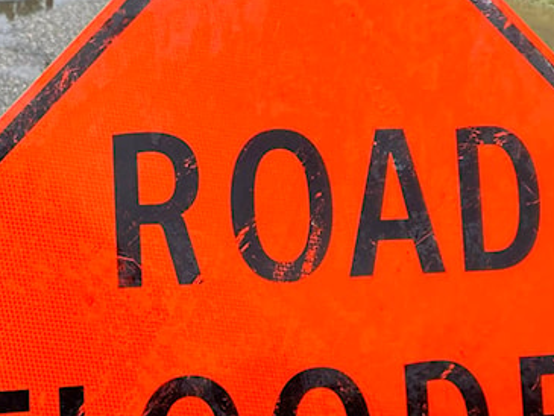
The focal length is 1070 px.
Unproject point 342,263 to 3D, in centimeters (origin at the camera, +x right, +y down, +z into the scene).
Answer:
(10, 9, 182)

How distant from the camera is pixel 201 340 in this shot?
177 cm

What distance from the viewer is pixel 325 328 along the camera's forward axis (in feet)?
5.96

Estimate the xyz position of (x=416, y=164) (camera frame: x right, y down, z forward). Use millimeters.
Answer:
(228, -72, 1853)

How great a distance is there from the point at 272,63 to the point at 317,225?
28cm

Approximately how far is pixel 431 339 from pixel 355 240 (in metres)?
0.21

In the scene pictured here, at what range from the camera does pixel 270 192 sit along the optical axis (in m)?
1.79

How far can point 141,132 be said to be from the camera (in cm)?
173

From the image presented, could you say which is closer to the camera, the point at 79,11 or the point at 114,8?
the point at 114,8

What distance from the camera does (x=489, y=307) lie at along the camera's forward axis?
188 cm

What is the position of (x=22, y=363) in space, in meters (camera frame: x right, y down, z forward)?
(-0.41, 0.25, 1.70)

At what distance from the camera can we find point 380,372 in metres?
1.84

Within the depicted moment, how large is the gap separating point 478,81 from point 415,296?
378 mm

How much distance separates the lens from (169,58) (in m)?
1.75

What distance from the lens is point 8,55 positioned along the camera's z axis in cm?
731

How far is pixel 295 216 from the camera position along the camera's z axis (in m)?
1.81

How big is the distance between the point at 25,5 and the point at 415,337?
8.00m

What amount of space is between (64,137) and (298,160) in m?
0.39

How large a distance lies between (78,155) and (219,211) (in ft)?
0.82
